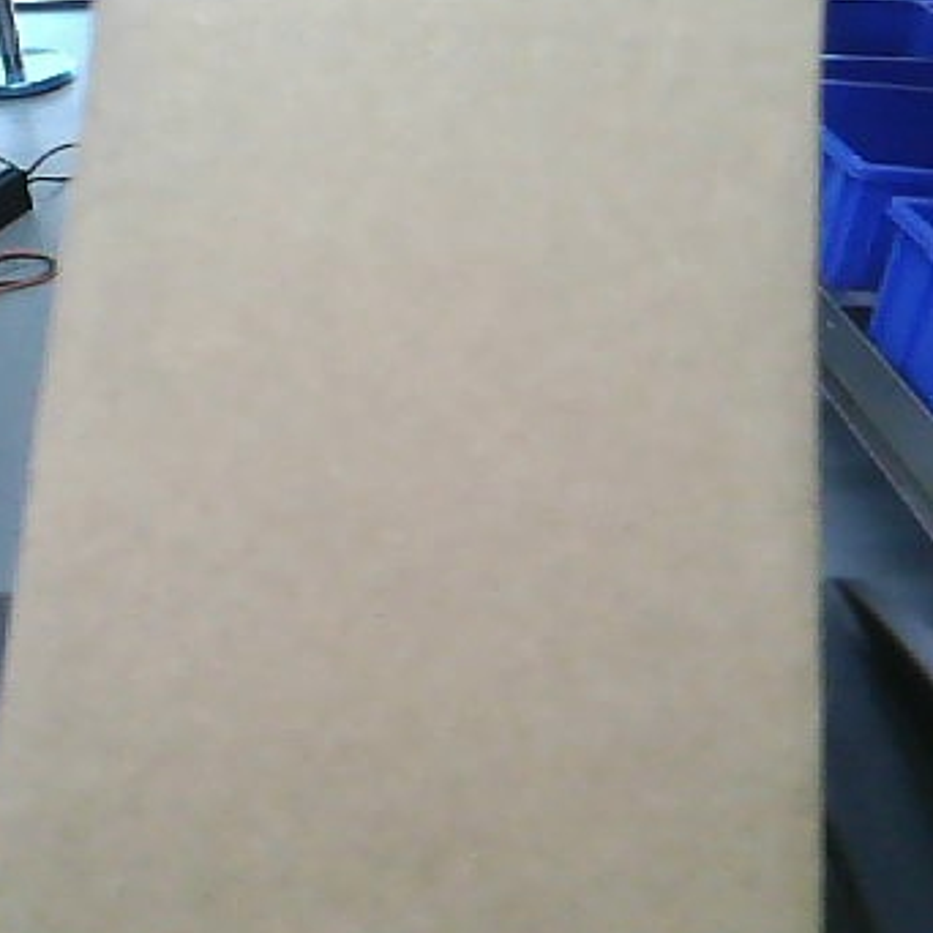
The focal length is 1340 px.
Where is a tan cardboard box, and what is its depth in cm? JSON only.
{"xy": [437, 383], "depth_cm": 7.9}
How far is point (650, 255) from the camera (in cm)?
8.0
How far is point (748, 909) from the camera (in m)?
0.073
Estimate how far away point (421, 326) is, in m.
0.080
